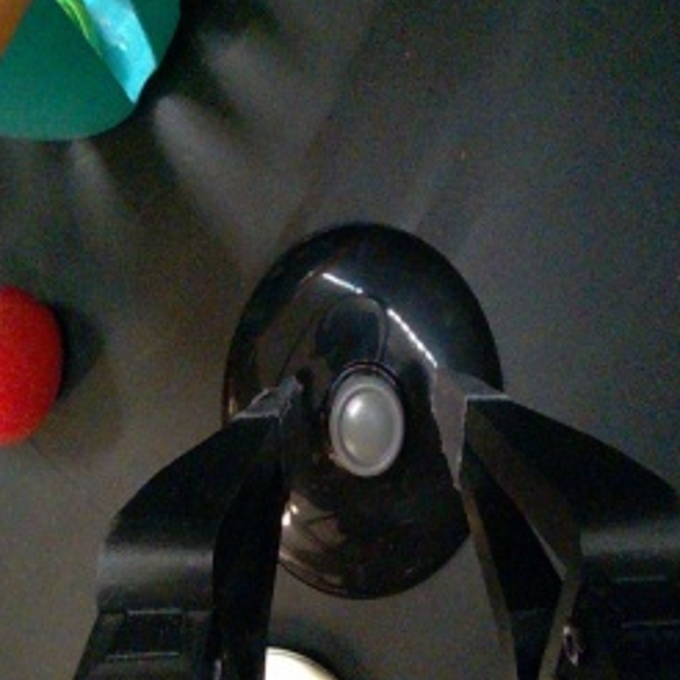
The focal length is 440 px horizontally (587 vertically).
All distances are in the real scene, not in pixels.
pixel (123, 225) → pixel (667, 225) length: 25 cm
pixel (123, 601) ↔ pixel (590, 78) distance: 23 cm
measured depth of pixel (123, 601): 7 cm
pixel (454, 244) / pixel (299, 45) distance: 10 cm
